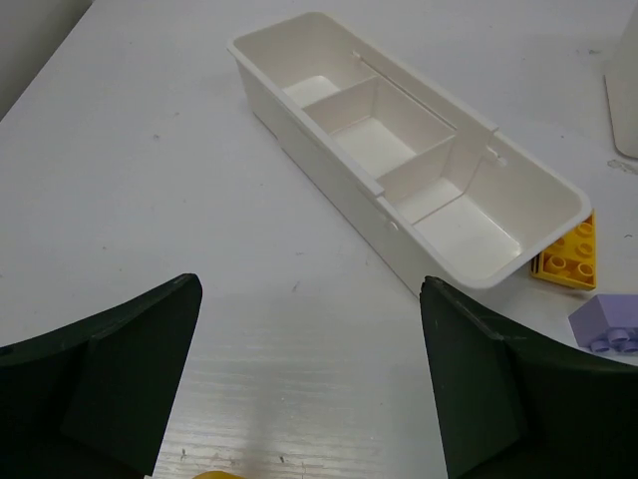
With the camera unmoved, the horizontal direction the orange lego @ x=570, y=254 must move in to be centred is left.
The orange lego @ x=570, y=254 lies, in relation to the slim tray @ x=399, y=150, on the right side of it in the image.
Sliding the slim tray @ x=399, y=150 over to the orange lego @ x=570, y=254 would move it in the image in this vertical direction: down.
